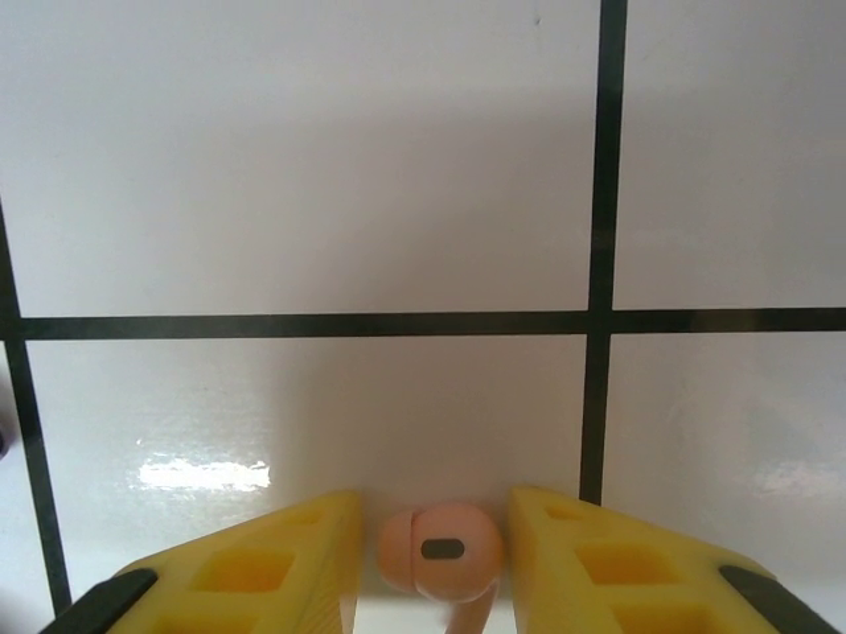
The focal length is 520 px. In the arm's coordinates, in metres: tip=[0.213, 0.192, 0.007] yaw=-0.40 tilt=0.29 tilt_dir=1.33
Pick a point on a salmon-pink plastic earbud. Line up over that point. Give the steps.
Salmon-pink plastic earbud: at (440, 551)
Going straight down, the gripper lands at: (434, 515)
Error right in the picture ≈ 0.001 m
Error up in the picture ≈ -0.003 m
Picture right, in the arm's axes = (cos(yaw), sin(yaw)) = (cos(-0.40), sin(-0.40)) = (0.921, -0.389)
Picture up, in the arm's axes = (-sin(yaw), cos(yaw)) = (0.389, 0.921)
Move = error right · picture right + error up · picture up = 0.001 · (0.921, -0.389) + (-0.003) · (0.389, 0.921) = (0.000, -0.003) m
New position = tip + move = (0.213, 0.192) + (0.000, -0.003) = (0.213, 0.189) m
Length of the move = √(0.000² + (-0.003)²) = 0.003 m
Lined up already (within 0.02 m)? 0.003 < 0.02, so yes
